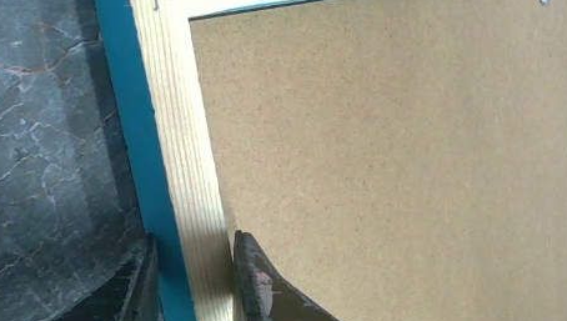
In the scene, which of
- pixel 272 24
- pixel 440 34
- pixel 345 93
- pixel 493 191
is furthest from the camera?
pixel 493 191

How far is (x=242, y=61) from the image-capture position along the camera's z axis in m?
0.153

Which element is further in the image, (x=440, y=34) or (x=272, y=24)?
(x=440, y=34)

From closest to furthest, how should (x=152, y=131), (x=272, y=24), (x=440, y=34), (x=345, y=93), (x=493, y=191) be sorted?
(x=152, y=131) → (x=272, y=24) → (x=345, y=93) → (x=440, y=34) → (x=493, y=191)

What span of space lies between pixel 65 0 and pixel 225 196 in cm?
6.7

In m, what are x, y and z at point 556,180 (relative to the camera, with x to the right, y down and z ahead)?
(0.131, 0.010, 0.284)

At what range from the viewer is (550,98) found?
0.272 metres

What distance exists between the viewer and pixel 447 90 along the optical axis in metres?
0.218

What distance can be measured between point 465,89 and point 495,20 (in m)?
0.034

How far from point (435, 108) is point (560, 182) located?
11.2 cm

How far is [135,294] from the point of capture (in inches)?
3.75

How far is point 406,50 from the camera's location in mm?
199

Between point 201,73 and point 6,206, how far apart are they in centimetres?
6.1

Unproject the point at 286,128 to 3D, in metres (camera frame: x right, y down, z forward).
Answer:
(0.000, -0.010, 0.166)

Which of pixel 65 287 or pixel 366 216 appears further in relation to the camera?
pixel 366 216

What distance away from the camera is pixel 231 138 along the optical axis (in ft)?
0.503

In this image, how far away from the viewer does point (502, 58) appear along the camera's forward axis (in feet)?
0.793

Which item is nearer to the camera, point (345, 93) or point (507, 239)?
point (345, 93)

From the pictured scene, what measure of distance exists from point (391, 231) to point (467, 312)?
68 mm

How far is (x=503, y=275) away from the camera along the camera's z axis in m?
0.258

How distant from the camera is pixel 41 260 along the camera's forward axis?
0.419 ft

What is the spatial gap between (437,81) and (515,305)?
0.402 feet

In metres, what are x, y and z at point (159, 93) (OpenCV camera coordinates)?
(-0.030, -0.016, 0.126)
